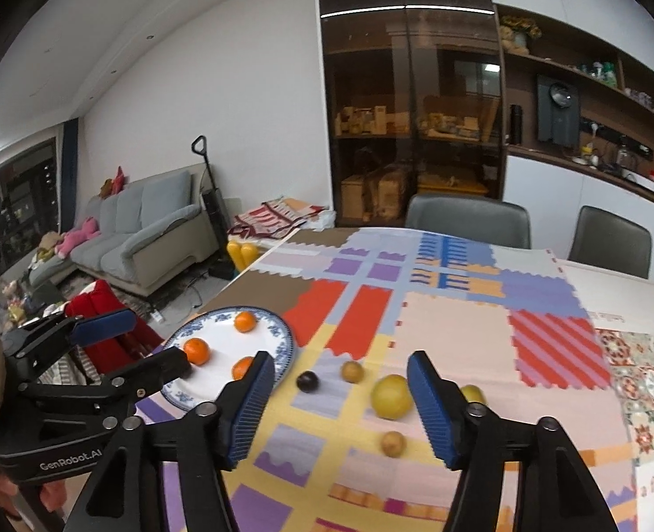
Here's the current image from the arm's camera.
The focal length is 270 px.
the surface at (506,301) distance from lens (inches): 16
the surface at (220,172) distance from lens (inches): 78
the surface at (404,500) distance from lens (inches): 7
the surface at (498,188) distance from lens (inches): 40
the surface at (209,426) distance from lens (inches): 3
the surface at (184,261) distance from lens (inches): 77
